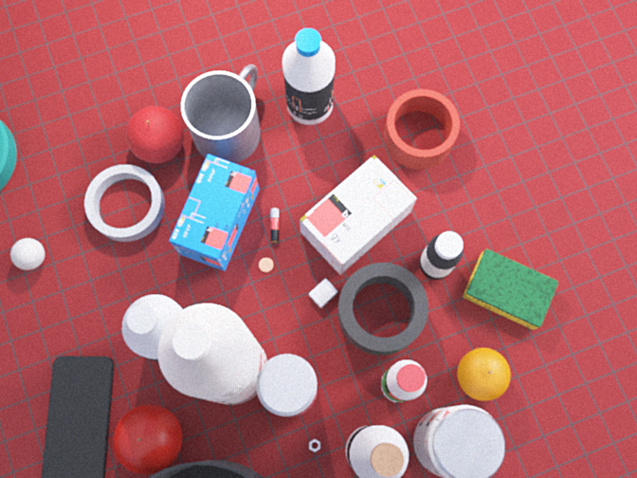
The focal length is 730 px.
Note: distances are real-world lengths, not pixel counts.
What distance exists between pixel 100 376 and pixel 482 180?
0.554 m

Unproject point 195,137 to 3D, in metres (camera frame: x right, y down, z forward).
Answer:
(-0.155, -0.127, 0.917)

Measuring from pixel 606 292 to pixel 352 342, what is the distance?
13.24 inches

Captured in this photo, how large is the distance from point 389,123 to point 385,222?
0.138 meters

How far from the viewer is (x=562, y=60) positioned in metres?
1.016

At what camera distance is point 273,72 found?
1.011m

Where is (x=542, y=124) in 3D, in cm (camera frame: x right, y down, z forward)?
(30.7, -15.7, 99.2)

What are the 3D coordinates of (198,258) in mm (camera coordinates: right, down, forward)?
(-152, 25, 919)

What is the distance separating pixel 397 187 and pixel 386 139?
0.094 m

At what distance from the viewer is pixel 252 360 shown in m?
0.706

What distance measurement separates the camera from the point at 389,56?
1017 mm

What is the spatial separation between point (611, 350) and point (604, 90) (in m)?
0.360

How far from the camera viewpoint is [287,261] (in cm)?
94.4

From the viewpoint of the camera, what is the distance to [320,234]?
0.888m

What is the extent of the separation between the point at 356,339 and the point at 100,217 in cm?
37.4

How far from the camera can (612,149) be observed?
0.983m

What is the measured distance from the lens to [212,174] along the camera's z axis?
2.943 ft

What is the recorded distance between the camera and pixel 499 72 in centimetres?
101.1
